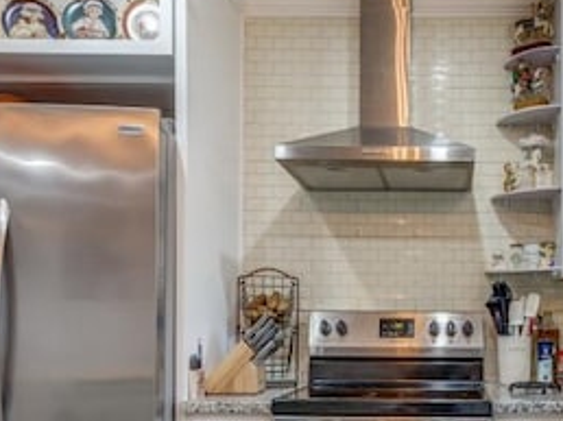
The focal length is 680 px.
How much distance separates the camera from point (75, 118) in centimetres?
237

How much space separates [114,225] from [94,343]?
14.6 inches

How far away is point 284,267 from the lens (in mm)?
3114

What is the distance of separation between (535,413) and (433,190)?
116 centimetres

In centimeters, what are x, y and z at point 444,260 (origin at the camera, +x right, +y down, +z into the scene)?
(72, 22, 297)

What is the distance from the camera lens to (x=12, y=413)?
7.39ft

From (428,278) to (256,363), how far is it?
33.1 inches

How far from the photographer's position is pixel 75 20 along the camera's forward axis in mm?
2876

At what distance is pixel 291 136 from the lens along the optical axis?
321 cm

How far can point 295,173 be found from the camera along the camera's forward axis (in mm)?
2804

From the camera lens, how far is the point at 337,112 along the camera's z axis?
3.18 m

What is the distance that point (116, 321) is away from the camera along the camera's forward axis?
226 cm

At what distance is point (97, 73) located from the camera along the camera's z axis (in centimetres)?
297

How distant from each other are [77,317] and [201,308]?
19.4 inches

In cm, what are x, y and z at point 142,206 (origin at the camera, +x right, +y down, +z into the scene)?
(-41, 0, 230)

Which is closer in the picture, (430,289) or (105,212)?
(105,212)

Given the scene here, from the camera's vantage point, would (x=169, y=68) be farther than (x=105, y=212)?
Yes

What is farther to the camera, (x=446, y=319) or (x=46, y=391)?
(x=446, y=319)

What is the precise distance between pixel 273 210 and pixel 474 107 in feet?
3.30

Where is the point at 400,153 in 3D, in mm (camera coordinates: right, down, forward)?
(433, -200, 2481)

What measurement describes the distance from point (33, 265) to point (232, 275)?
0.91m
